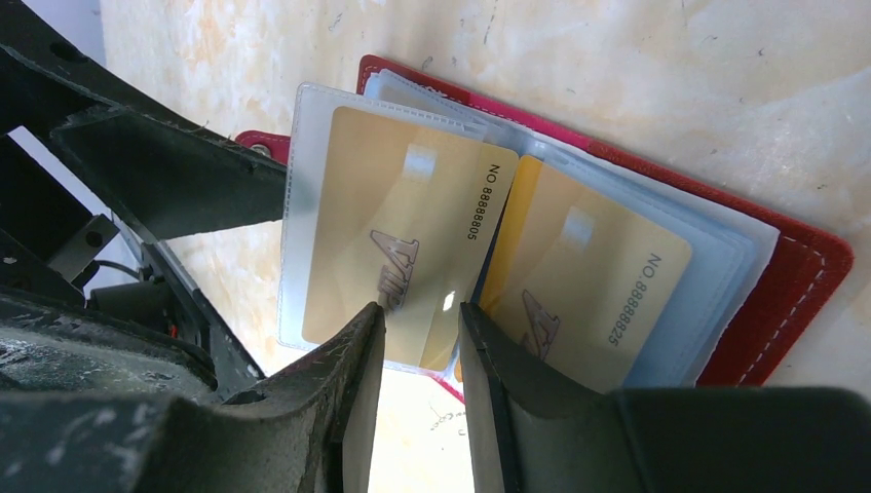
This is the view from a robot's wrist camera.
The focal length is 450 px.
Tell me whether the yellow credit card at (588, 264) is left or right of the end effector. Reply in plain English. Relative to the end effector, the yellow credit card at (588, 264) falls on the right.
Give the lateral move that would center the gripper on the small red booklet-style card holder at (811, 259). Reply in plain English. The lateral shift required before the jaws line up with the small red booklet-style card holder is 7.8 centimeters to the right.
